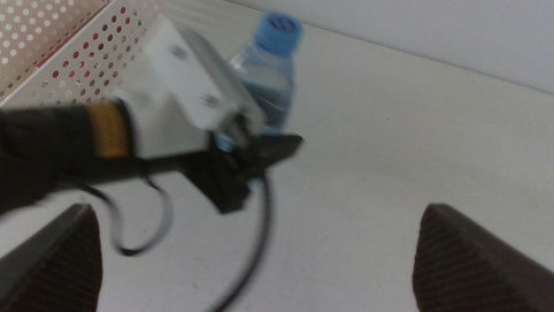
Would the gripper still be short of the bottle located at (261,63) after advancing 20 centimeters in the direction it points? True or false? true
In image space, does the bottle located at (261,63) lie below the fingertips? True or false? false
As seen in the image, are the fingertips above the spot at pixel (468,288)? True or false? true
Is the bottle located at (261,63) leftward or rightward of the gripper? right
